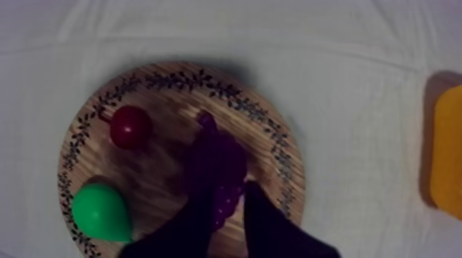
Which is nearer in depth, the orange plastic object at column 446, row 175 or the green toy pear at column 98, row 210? green toy pear
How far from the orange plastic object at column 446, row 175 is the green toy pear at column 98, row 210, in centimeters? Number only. 43.7
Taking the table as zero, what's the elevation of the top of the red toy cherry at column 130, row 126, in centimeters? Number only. 4.3
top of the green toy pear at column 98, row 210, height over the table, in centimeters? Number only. 5.0
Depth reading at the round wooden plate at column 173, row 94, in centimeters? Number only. 29.0
